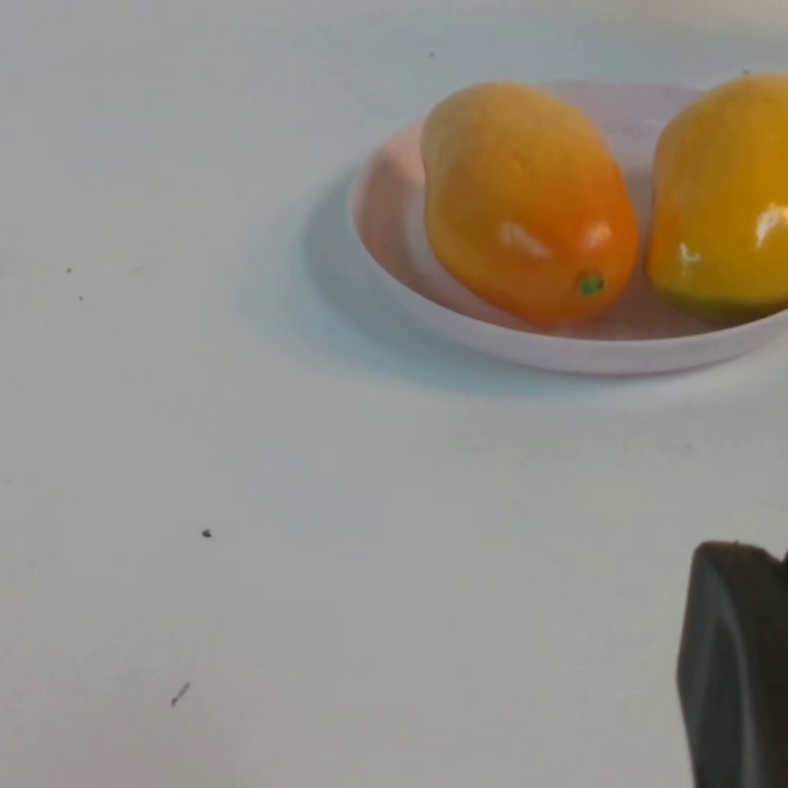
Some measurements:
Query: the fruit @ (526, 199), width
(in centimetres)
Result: From the image, the width of the fruit @ (526, 199) is estimated at 6.6 centimetres.
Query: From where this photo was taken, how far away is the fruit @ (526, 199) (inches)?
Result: The depth of the fruit @ (526, 199) is 11.8 inches.
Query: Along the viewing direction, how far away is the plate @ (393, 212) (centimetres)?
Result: The plate @ (393, 212) sits 38.3 centimetres from the camera.
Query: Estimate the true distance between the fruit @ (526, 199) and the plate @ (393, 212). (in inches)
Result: The fruit @ (526, 199) and the plate @ (393, 212) are 3.6 inches apart.
